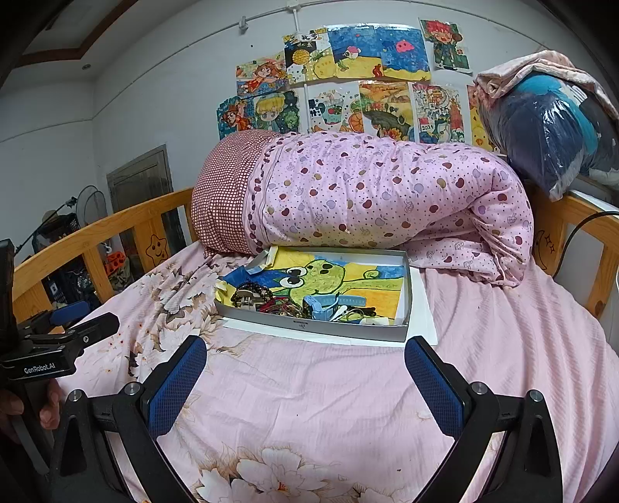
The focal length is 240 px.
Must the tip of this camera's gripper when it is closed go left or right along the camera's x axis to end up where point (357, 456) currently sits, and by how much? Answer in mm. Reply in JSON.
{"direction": "right", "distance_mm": 51}

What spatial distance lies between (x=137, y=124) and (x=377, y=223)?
6.421 ft

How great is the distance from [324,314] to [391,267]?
226mm

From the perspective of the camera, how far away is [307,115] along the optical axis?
103.9cm

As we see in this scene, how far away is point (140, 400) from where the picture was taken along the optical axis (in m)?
0.06

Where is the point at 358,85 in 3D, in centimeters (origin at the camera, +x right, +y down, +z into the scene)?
(26.4, -91.9, 90.2)

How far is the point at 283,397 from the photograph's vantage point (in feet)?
0.87

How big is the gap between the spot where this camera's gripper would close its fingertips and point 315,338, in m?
0.24

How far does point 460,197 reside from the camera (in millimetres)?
373

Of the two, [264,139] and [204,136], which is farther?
[204,136]

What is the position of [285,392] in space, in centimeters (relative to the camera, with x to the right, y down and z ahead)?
(-2.5, 15.6, 27.4)

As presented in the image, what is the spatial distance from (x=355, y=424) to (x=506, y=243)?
1.417 ft

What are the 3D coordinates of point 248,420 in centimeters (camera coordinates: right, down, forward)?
(-6.8, 17.7, 23.5)

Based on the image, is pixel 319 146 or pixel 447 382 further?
pixel 319 146

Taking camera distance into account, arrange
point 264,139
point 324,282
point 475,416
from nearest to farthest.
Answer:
point 475,416 → point 324,282 → point 264,139

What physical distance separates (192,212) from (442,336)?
2.377 ft

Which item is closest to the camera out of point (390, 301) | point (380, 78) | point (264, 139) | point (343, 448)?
point (343, 448)

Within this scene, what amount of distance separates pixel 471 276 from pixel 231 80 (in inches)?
58.48

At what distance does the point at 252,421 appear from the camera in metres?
0.23

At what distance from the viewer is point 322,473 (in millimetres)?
168

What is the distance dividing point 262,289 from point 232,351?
13.5cm

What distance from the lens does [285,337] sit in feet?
1.22

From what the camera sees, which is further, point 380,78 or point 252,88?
point 252,88

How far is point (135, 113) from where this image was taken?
3.948 ft

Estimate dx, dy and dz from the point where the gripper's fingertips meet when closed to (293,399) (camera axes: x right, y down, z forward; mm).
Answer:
(-16, 123, 133)

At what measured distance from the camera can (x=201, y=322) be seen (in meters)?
0.42

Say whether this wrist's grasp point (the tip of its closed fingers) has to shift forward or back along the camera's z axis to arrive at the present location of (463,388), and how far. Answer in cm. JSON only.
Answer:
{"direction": "back", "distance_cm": 6.6}
